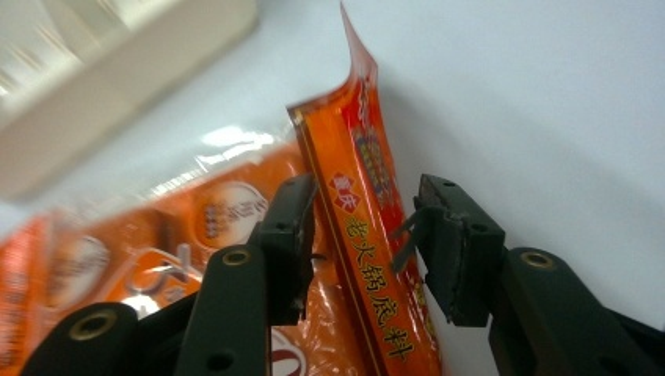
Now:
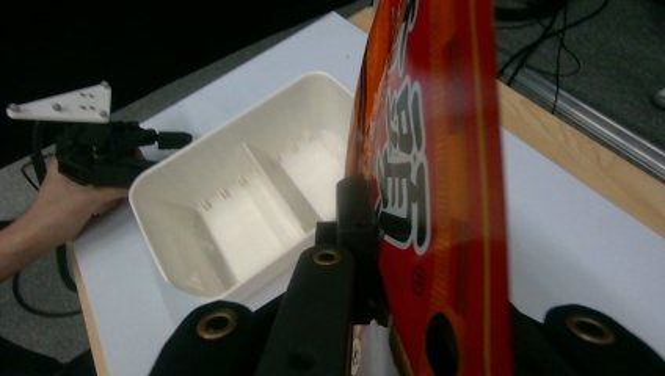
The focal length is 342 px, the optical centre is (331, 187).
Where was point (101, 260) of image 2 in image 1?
out of view
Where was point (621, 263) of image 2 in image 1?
[649, 58]
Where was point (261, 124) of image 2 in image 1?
out of view
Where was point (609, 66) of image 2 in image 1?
out of view
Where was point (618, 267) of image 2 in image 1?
[643, 64]
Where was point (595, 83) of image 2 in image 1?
out of view
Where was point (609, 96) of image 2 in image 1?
out of view
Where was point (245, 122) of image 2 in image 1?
out of view
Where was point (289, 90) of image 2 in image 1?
out of view
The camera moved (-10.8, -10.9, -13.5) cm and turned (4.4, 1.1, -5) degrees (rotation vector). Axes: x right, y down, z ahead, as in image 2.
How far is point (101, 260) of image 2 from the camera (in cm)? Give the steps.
In image 1: out of view, so can't triangulate
Depth by eye ~ 40.2 cm
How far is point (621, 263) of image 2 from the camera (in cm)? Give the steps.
In image 1: (649, 58)
Lens distortion: small
Corrected for the turn = (649, 58) rotated by (-4.4, -1.1, 5) degrees = (639, 116)
Parallax in y = 116 - 263 = -147 px
Pixels from centre = 116 - 187 = -71 px
Depth = (focal length * move down - pixels from centre * move ahead) / parallax = (342 * (-10.9) - (-71) * (-13.5)) / (-147) = (-3727.8 - 958.5) / (-147) = -4686.3 / (-147) = 31.9 cm
